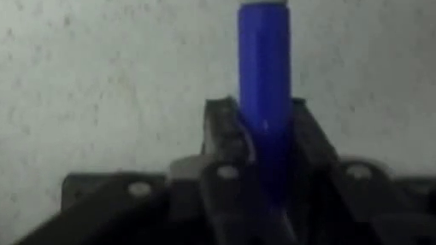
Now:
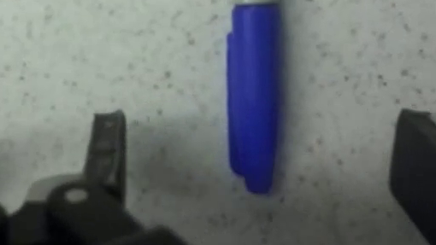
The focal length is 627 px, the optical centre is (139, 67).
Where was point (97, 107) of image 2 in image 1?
out of view
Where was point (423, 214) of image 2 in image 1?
on the gripper
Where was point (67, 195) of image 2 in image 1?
on the gripper
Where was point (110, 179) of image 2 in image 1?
on the gripper
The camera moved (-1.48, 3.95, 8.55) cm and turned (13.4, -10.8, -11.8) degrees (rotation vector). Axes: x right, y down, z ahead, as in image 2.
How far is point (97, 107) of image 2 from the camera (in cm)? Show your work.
Match in image 1: out of view, so can't triangulate
Depth ≈ 18.4 cm
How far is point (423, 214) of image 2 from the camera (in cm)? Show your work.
Match in image 1: it moves with the camera, so can't triangulate
Depth ≈ 14.6 cm
